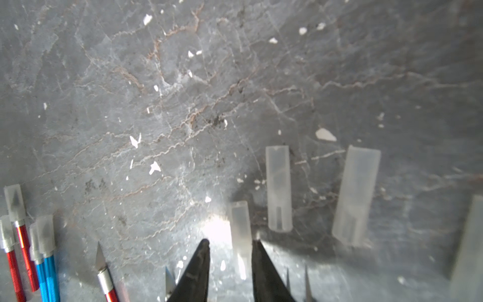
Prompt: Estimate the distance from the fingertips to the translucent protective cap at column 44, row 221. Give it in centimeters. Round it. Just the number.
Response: 22

